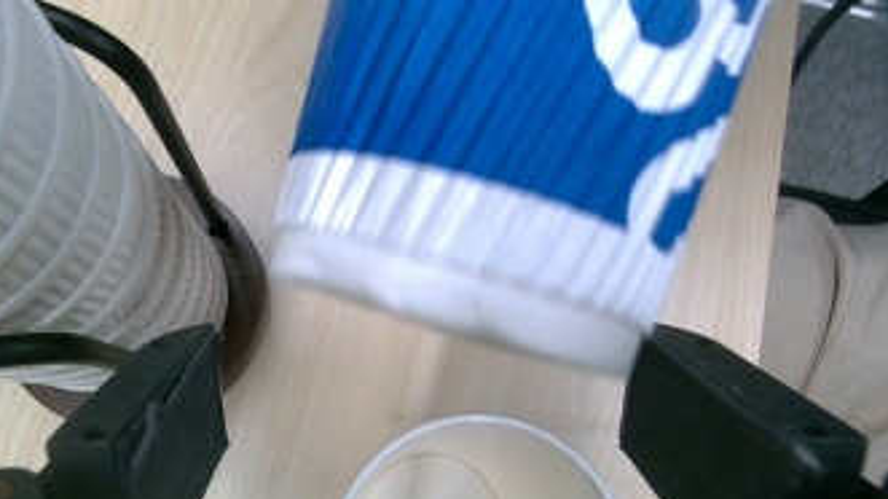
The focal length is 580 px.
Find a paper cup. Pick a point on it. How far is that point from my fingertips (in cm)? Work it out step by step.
Where the fingertips would meet: pixel (418, 360), depth ~ 11.4 cm
Paper cup: pixel (511, 130), depth ~ 6.5 cm
Ahead = object depth - fingertip depth = 6.5 - 11.4 = -4.9 cm
Right of the fingertips ~ 0.6 cm
Down from the fingertips ~ -2.9 cm
Straight-line distance = sqrt(ahead**2 + right**2 + down**2) = sqrt((-4.9)**2 + 0.6**2 + (-2.9)**2) = 5.7 cm
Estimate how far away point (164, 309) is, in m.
0.176
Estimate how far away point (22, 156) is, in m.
0.094
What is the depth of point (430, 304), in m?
0.071
